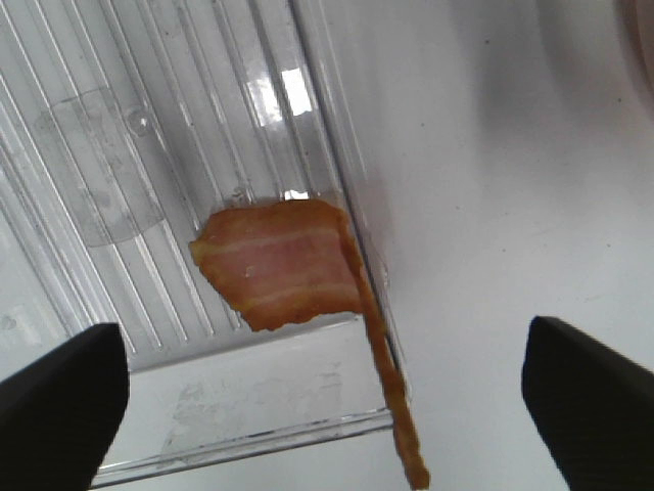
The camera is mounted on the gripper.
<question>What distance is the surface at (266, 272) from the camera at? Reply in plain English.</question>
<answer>I'd estimate 18.2 cm.</answer>
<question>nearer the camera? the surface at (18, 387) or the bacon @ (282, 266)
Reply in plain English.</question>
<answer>Closer: the surface at (18, 387)</answer>
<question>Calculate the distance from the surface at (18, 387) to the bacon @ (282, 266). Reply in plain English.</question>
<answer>Around 10.2 cm.</answer>
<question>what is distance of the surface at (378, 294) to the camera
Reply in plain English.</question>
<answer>Estimated at 19.0 cm.</answer>
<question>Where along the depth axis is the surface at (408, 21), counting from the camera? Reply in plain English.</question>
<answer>Somewhere near 16.0 cm.</answer>
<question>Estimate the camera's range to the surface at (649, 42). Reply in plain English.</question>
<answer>It's about 14.6 cm away.</answer>
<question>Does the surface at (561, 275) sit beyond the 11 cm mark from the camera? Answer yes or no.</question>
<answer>yes</answer>
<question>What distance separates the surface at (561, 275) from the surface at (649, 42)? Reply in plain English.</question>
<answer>I'd say 8.2 cm.</answer>
